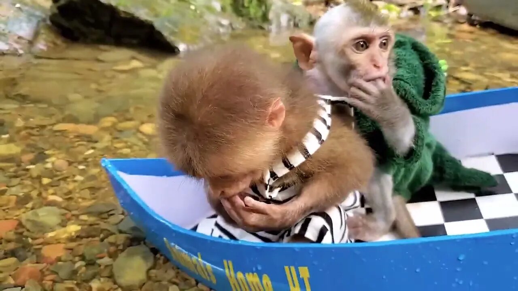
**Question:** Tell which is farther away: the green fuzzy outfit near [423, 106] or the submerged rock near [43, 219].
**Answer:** submerged rock

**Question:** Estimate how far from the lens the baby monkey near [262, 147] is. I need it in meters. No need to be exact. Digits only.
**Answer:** 0.51

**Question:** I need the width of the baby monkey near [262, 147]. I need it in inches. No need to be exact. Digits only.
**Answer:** 5

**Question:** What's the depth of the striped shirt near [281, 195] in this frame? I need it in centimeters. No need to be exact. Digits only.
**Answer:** 58

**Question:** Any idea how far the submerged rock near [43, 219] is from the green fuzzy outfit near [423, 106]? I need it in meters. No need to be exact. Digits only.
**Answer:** 0.35

